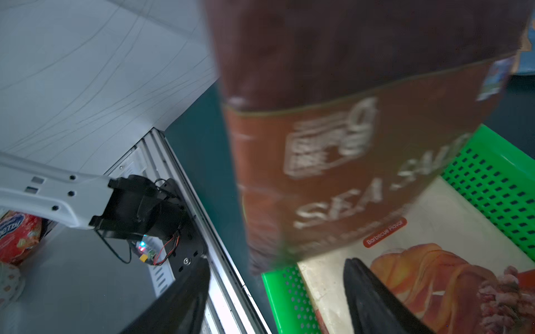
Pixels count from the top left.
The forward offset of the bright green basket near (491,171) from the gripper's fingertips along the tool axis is 0.106 m.
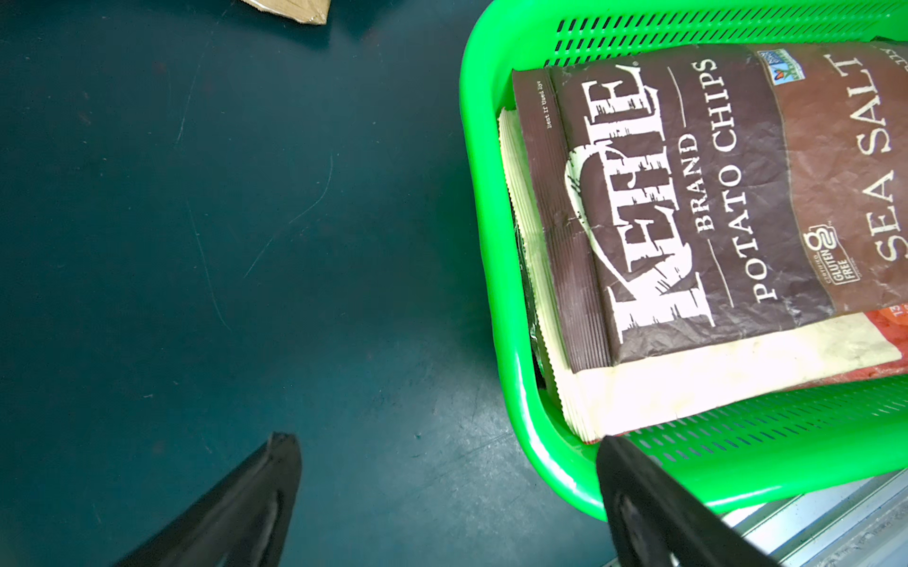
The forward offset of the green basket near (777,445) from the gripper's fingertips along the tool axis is 0.045 m.
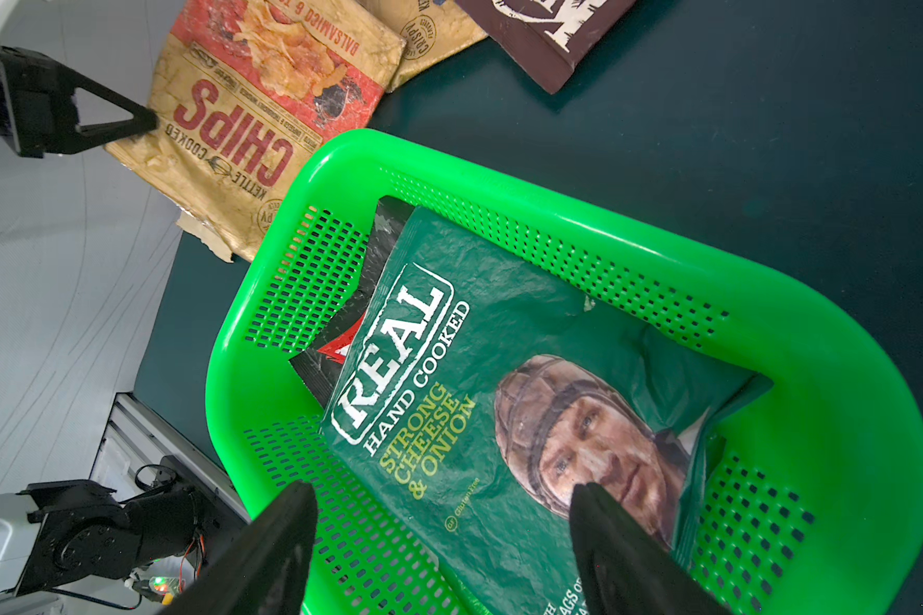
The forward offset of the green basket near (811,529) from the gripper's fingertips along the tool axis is 0.018 m.
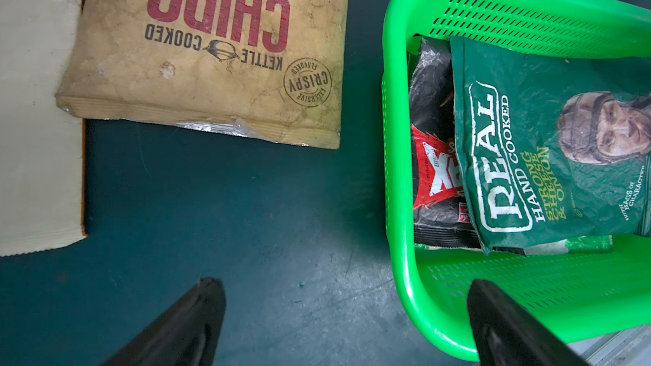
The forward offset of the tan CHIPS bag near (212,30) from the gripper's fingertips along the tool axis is 0.176 m.
